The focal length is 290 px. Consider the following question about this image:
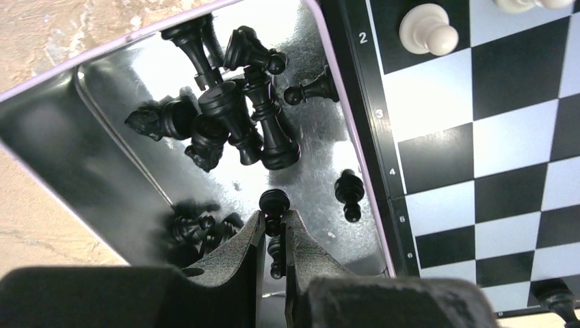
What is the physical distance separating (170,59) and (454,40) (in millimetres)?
108

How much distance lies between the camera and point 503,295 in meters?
0.192

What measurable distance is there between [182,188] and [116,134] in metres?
0.044

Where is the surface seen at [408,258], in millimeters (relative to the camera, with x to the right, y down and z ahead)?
(68, 55, 175)

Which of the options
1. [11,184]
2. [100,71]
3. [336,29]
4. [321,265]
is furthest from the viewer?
[11,184]

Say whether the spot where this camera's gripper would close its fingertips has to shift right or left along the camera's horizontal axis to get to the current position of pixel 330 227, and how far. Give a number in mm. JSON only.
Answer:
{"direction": "right", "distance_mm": 30}

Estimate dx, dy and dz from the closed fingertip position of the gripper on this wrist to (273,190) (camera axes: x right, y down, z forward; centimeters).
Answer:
(-0.4, -1.2, 1.2)

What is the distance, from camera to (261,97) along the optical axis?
12.3 cm

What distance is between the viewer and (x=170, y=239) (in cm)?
16.8

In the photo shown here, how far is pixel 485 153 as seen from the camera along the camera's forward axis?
0.428ft

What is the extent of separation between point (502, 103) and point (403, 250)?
3.71 inches

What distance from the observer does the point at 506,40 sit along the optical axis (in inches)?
4.06

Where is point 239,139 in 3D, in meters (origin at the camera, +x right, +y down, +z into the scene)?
(-0.025, -0.012, 0.135)

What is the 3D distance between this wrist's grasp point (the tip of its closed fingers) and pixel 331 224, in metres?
0.044

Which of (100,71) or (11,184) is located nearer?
(100,71)

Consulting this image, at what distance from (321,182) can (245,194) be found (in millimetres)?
44

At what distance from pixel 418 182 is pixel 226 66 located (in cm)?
10.2

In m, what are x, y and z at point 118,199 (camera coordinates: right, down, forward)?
(-0.084, 0.016, 0.140)

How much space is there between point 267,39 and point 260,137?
4.5cm

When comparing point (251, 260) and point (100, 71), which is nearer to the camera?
point (251, 260)

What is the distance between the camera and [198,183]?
16.6 cm

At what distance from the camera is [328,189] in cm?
16.4

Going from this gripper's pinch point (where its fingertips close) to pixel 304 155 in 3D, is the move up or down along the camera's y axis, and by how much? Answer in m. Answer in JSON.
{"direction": "up", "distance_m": 0.031}

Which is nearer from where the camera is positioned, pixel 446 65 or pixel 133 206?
pixel 446 65

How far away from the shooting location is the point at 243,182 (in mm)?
164

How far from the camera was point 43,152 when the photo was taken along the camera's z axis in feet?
0.358

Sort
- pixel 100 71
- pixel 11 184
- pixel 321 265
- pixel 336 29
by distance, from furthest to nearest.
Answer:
pixel 11 184, pixel 100 71, pixel 336 29, pixel 321 265
